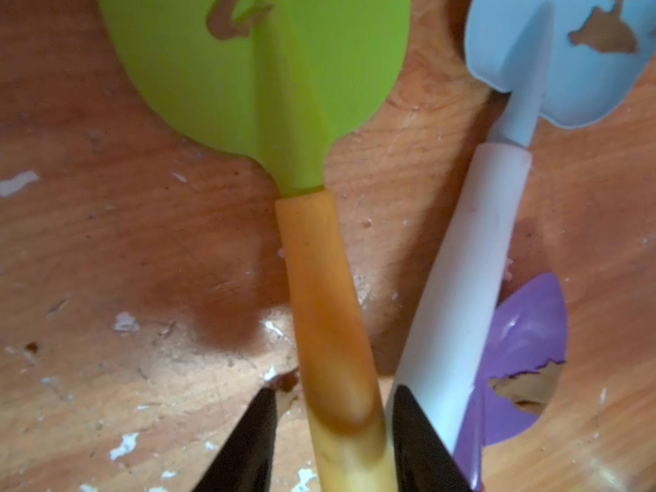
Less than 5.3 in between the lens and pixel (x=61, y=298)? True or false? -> True
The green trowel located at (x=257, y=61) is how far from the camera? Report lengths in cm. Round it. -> 8
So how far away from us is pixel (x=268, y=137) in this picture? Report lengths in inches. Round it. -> 3
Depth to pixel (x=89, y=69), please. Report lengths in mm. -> 69
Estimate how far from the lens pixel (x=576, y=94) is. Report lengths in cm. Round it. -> 10
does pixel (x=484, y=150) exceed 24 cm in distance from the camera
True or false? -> False
